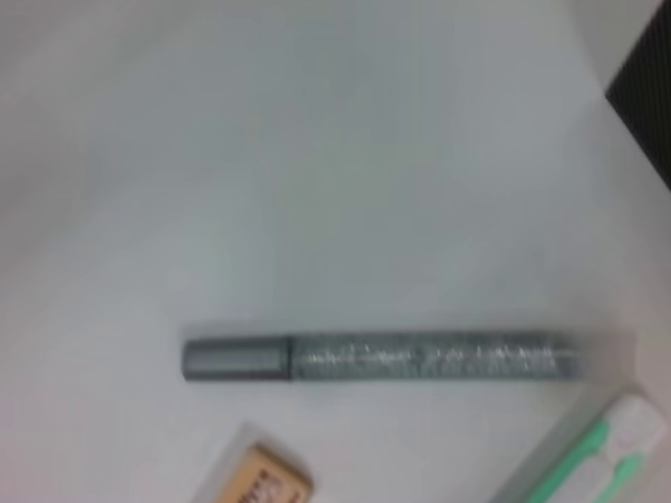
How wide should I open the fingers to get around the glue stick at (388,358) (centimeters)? Just about 1.4 centimeters.
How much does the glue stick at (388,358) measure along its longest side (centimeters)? 11.8 centimeters or so.
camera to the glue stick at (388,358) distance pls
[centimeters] Approximately 26.1 centimeters.
